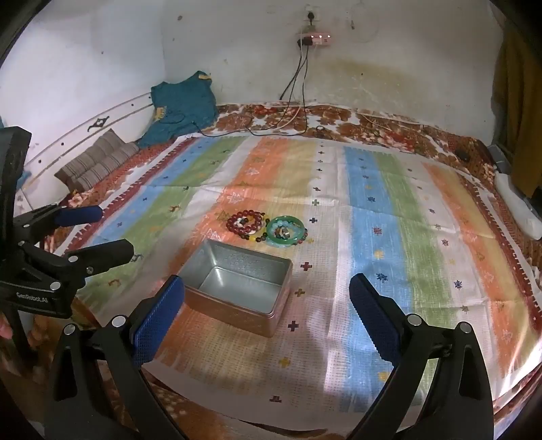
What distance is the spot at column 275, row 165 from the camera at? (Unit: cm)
approx. 61.5 cm
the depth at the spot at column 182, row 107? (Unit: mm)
approx. 939 mm
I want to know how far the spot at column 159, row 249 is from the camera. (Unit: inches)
approx. 14.6 in
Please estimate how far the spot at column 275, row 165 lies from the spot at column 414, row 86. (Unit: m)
approx. 0.903 m
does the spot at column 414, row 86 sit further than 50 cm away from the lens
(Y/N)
Y
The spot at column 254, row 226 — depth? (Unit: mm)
approx. 415 mm
